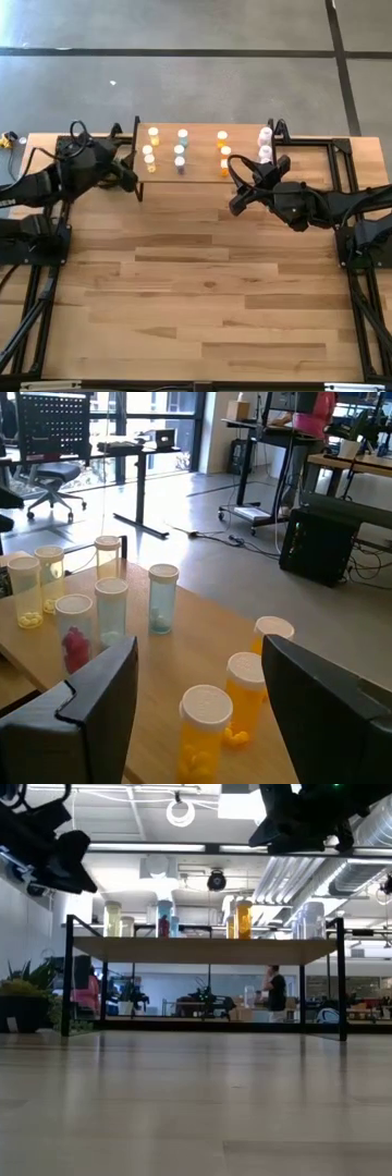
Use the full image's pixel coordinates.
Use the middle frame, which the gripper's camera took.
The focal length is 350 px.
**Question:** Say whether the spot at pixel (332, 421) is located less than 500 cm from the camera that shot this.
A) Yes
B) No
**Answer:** A

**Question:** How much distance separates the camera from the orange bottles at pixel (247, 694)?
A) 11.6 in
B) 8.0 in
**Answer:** B

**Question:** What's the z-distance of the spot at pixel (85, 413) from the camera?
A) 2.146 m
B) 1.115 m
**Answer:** A

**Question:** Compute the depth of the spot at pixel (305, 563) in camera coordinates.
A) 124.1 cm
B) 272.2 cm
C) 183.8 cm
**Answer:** B

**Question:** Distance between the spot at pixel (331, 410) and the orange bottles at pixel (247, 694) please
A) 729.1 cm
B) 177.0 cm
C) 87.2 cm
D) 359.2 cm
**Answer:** D

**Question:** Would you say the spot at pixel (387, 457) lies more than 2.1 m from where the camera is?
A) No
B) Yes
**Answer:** B

